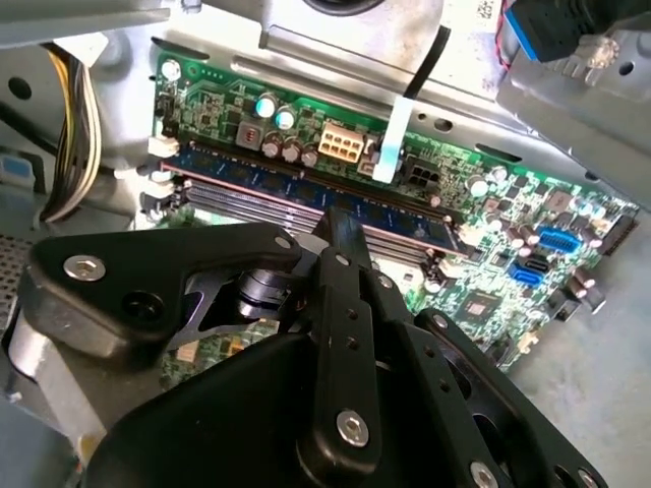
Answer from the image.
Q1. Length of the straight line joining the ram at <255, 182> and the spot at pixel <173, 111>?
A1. They're about 5 centimeters apart.

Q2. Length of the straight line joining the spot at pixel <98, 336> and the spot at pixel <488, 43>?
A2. They're about 19 centimeters apart.

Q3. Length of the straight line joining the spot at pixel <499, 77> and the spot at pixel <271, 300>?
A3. They're about 16 centimeters apart.

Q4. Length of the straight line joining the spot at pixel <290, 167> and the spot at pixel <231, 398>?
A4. They're about 13 centimeters apart.

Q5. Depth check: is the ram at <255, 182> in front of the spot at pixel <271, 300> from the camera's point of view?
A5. nope

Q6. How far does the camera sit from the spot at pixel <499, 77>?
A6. It's 19 centimeters away.

